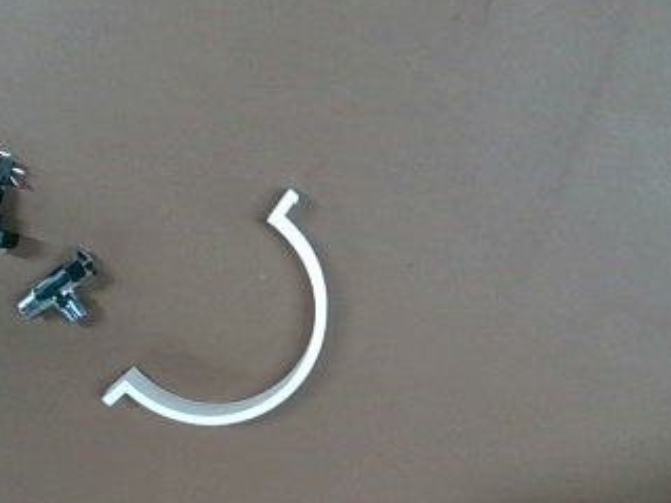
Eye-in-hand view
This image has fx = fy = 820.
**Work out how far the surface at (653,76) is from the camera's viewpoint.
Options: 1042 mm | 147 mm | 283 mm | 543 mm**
543 mm

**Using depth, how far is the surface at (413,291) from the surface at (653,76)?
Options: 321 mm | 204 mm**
204 mm

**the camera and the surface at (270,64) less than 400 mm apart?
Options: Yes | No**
No

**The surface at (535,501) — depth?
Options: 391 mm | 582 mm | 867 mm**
582 mm

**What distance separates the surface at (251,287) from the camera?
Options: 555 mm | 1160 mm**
555 mm

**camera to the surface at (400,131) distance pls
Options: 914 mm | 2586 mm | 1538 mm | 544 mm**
544 mm

